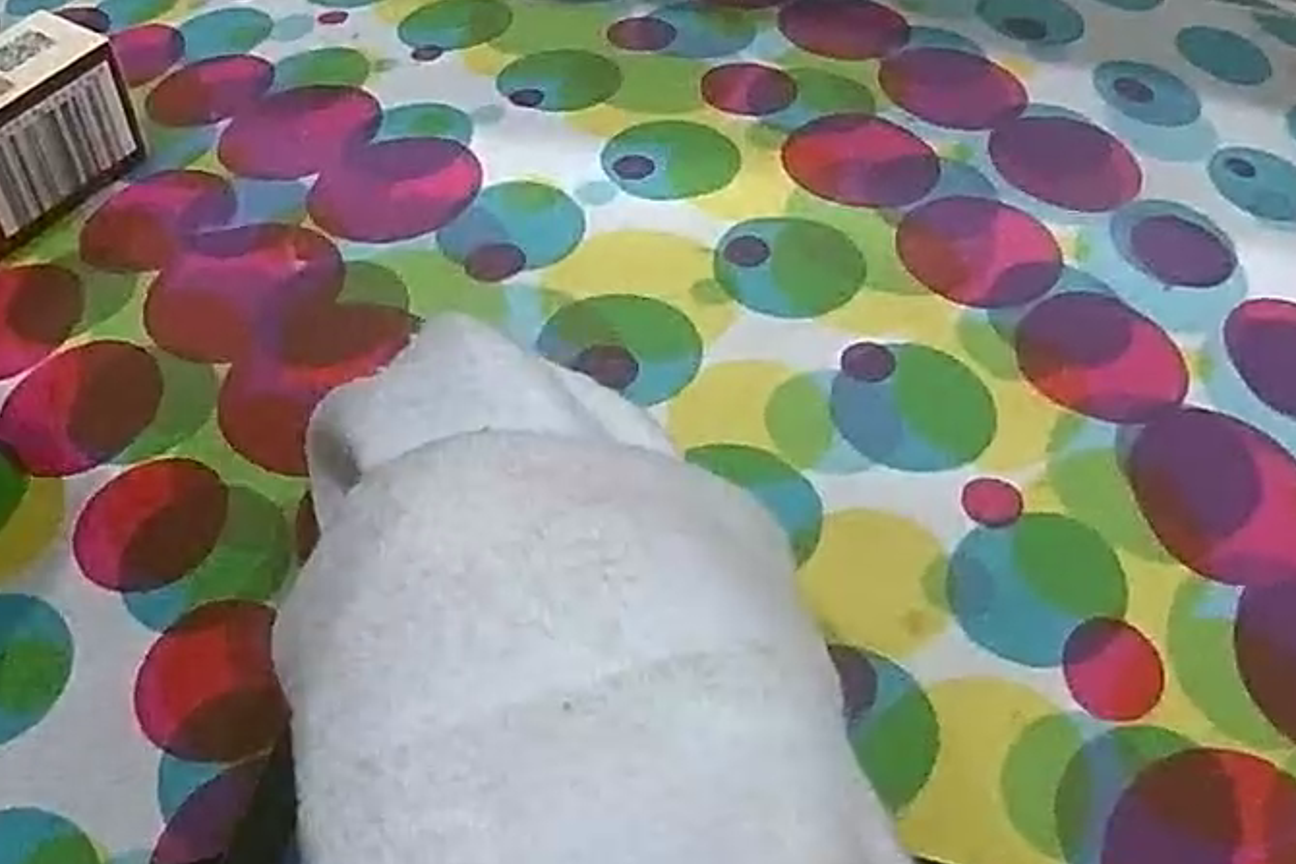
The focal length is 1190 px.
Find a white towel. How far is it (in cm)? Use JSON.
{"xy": [583, 793], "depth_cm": 8.1}
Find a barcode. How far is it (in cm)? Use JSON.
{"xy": [47, 157], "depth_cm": 19.9}
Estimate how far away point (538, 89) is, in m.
0.23
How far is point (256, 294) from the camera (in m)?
0.19
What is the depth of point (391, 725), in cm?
8.9
